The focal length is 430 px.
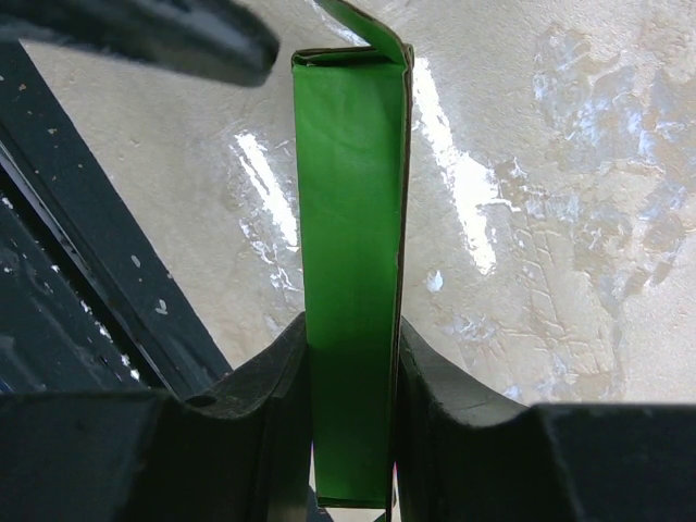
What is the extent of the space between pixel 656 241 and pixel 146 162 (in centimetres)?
22.6

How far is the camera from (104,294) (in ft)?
0.662

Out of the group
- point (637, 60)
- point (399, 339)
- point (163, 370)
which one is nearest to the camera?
point (399, 339)

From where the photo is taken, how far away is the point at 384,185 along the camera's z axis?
9.2 centimetres

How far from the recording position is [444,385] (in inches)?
3.21

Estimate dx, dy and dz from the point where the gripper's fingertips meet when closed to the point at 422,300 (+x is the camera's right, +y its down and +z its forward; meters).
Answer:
(0.032, -0.002, 0.051)

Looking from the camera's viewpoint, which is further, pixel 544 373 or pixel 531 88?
pixel 544 373

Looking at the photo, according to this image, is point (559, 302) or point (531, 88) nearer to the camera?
point (531, 88)

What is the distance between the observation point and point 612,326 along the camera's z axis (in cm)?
20.8

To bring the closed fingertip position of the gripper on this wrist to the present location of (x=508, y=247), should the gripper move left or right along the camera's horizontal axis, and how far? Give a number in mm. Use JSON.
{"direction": "right", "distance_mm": 70}

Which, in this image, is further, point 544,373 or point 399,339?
point 544,373

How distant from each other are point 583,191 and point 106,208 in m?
0.213

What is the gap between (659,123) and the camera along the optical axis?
6.84 inches

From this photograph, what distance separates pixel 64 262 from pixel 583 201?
231mm

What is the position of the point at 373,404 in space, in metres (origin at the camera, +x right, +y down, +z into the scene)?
(0.004, 0.036, 0.113)

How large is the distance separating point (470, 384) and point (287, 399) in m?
0.035

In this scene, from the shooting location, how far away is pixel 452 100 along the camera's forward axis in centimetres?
16.9

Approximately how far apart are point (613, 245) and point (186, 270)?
7.62 inches

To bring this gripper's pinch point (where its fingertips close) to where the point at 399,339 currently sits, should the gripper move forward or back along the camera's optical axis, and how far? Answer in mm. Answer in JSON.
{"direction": "back", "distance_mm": 36}

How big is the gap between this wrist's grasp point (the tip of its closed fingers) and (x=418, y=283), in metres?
0.057

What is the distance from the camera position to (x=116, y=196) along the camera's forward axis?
7.60 inches

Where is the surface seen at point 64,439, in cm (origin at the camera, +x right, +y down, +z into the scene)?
(-2.2, 1.3, 3.2)

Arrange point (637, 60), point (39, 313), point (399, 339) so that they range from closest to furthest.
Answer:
point (399, 339)
point (637, 60)
point (39, 313)

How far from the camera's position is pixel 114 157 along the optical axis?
0.173 m

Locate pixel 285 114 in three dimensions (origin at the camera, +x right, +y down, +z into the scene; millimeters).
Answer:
(-28, -61, 169)

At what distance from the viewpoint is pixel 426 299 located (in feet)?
0.657

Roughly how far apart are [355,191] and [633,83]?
0.476ft
